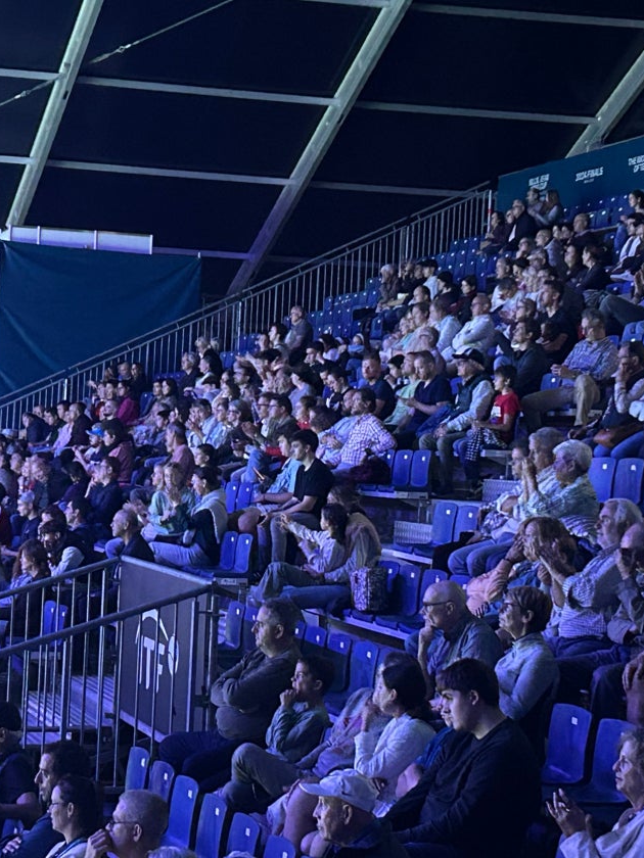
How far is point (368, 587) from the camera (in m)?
7.719
